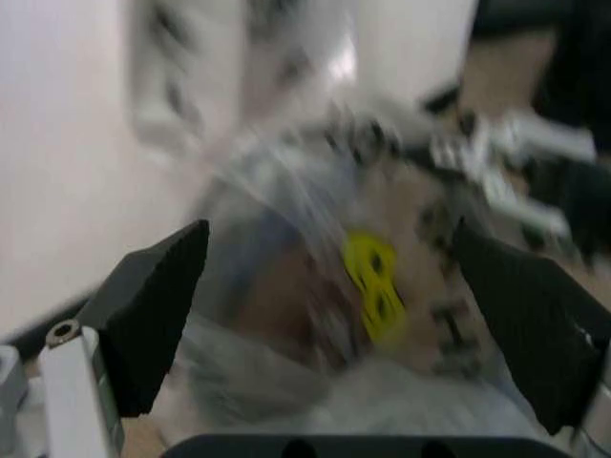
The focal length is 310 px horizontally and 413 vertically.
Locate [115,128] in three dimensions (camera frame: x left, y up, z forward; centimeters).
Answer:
(23.7, 9.6, 38.7)

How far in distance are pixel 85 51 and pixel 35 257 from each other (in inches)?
8.90

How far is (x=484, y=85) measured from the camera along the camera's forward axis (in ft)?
2.334

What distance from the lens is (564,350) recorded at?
77mm

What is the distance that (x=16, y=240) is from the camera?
389mm

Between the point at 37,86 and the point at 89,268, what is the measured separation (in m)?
0.214

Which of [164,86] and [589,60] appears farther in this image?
[589,60]

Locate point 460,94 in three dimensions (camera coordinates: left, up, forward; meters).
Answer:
(-0.361, 0.232, 0.705)

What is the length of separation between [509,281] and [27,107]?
1.455 feet

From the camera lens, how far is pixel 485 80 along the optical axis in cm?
72.3

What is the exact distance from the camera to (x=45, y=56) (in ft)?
1.040

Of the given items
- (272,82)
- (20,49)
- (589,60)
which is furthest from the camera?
(589,60)

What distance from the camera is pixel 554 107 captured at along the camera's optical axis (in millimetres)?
637

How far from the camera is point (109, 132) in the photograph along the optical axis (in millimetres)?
385

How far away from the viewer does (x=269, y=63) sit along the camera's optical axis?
402mm

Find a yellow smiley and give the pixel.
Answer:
(370, 282)

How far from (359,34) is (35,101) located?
44.9cm
